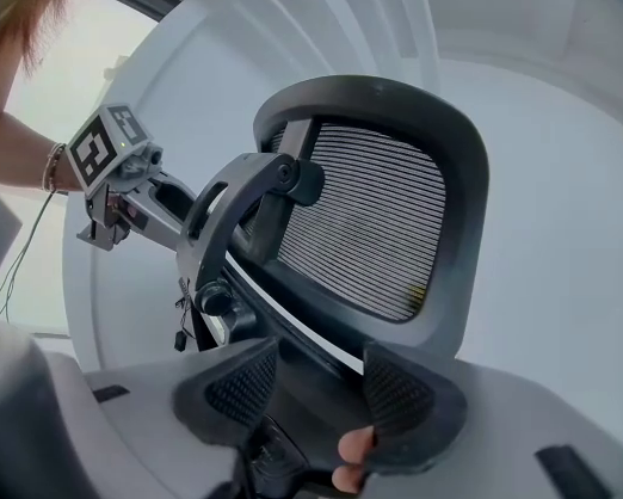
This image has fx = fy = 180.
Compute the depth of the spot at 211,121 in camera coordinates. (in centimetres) Roughly 59.4 centimeters.
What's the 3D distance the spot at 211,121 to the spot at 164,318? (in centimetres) Roughly 86.9 centimeters.
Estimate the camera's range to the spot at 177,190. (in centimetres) Roughly 21.5 centimeters.
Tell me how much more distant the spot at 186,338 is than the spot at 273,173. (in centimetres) Roughly 62.3 centimeters.
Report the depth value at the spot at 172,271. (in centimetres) Roughly 66.2 centimeters.
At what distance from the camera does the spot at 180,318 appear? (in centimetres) Roughly 71.7 centimeters.
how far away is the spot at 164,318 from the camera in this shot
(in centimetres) Roughly 66.7 centimeters.
